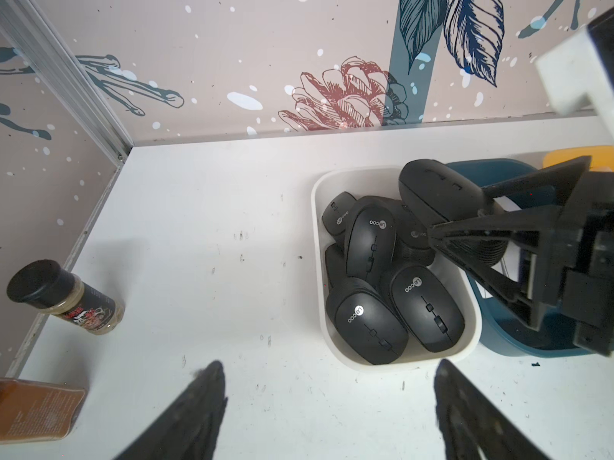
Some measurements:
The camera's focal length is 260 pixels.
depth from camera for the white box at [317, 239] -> 30.9cm
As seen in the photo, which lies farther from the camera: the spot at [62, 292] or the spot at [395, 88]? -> the spot at [395, 88]
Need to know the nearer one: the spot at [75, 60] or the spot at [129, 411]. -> the spot at [129, 411]
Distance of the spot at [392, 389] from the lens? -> 27.7cm
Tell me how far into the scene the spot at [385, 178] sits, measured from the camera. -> 37.6cm
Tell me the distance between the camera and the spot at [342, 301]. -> 27.5cm
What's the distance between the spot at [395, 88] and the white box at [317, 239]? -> 36.9cm
